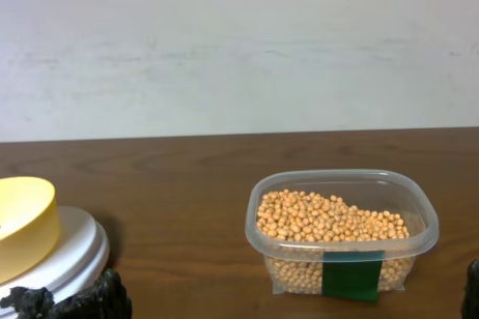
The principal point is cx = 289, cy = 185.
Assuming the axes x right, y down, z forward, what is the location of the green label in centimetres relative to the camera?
[4.9, 7.4, 26.8]

